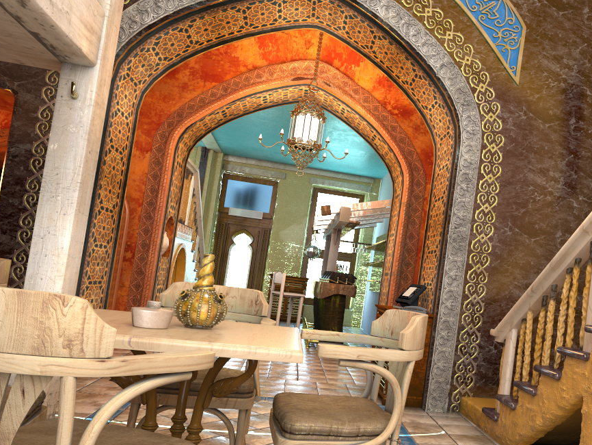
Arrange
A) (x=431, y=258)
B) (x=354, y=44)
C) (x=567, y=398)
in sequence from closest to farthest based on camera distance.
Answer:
(x=567, y=398) → (x=431, y=258) → (x=354, y=44)

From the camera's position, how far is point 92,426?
171 cm

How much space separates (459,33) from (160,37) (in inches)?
125

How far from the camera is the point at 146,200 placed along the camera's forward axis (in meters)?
9.50

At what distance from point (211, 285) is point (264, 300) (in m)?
1.10

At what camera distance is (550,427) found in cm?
410

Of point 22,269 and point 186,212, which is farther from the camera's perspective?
point 186,212

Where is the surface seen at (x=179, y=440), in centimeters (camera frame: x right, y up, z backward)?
(-39, -76, -214)

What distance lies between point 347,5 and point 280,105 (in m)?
4.24

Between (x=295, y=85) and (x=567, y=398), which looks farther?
(x=295, y=85)

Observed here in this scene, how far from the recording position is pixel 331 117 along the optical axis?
38.4 ft

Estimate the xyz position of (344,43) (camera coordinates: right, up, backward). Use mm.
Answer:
(591, 2261, -7610)

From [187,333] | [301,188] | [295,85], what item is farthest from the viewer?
[301,188]

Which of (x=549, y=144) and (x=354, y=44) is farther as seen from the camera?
(x=354, y=44)

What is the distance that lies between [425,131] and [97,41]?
640cm

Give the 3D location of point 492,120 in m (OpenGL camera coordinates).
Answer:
(2.18, 1.18, -6.40)

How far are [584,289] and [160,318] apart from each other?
288 centimetres

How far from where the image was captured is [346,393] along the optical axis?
6.74m

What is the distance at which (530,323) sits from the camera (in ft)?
15.7

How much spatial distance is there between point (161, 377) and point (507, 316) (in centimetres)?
397

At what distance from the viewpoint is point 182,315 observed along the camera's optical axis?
107 inches

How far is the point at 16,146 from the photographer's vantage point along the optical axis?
6.34 m

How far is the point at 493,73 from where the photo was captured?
646 cm
